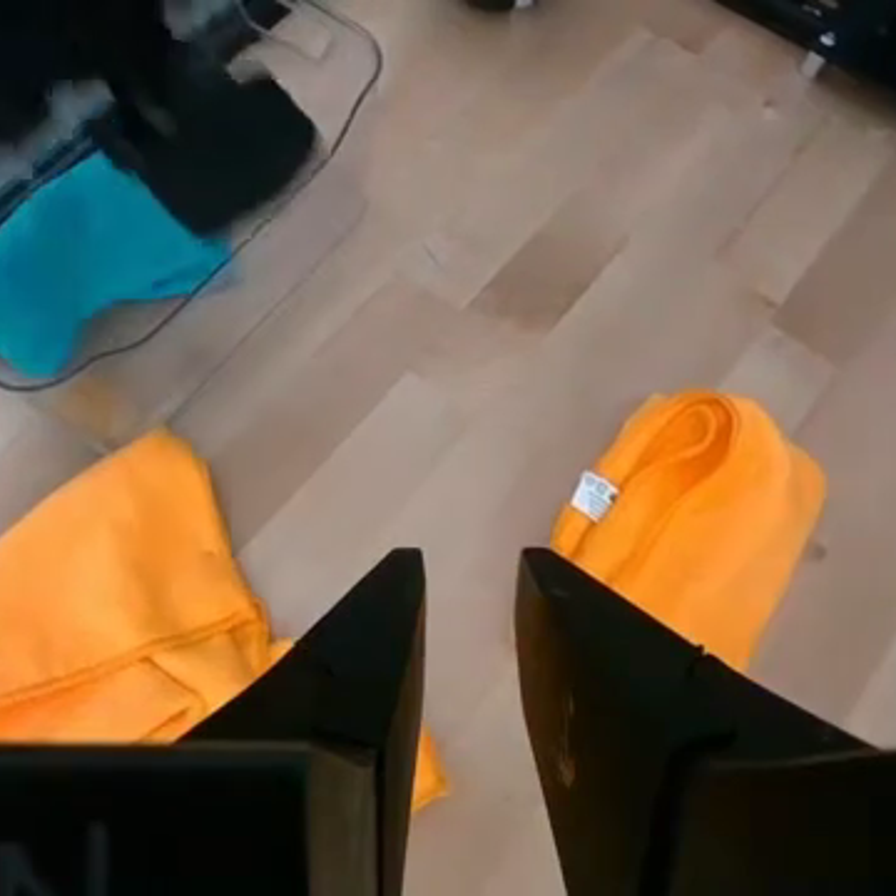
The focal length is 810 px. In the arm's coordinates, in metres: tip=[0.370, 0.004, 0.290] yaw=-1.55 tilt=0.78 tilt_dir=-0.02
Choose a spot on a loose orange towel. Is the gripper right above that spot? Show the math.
Loose orange towel: at (93, 620)
Going straight down, the gripper lands at: (400, 762)
Offset right in the image ~ -0.143 m
Offset up in the image ~ 0.060 m
Image right, in the arm's axes = (cos(yaw), sin(yaw)) = (cos(-1.55), sin(-1.55)) = (0.021, -1.000)
Image up, in the arm's axes = (-sin(yaw), cos(yaw)) = (1.000, 0.021)
Move = offset right * image right + offset up * image up = -0.143 * (0.021, -1.000) + 0.060 * (1.000, 0.021) = (0.057, 0.144) m
New position = tip + move = (0.370, 0.004) + (0.057, 0.144) = (0.427, 0.148) m
Distance to move = sqrt(0.057**2 + 0.144**2) = 0.155 m
Lined up (within 0.02 m)? 0.155 >= 0.02, so no
